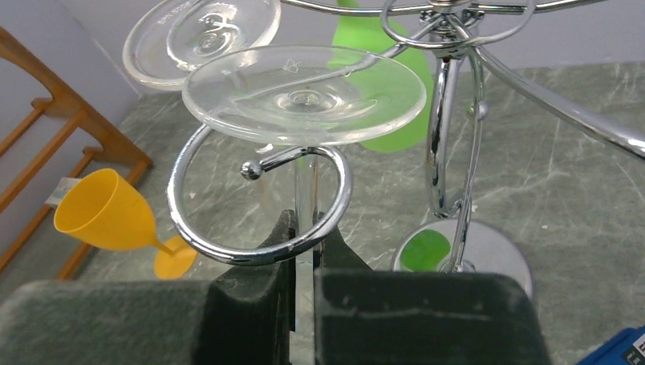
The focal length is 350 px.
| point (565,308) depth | 0.335 meters |
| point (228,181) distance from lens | 0.583 meters |
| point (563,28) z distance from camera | 0.465 meters |
